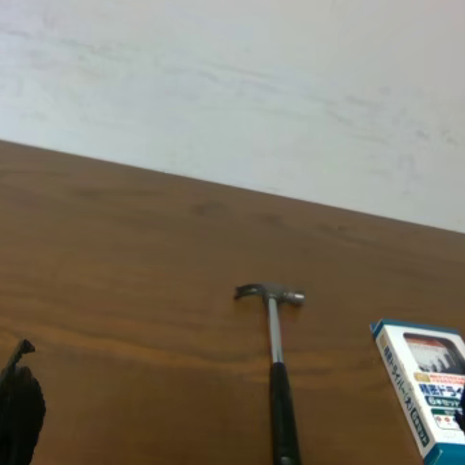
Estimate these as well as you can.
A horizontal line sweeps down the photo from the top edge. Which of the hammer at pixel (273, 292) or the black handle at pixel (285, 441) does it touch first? The hammer
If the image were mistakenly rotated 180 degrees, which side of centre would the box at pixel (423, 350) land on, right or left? Left
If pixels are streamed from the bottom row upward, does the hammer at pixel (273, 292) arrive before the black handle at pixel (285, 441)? No
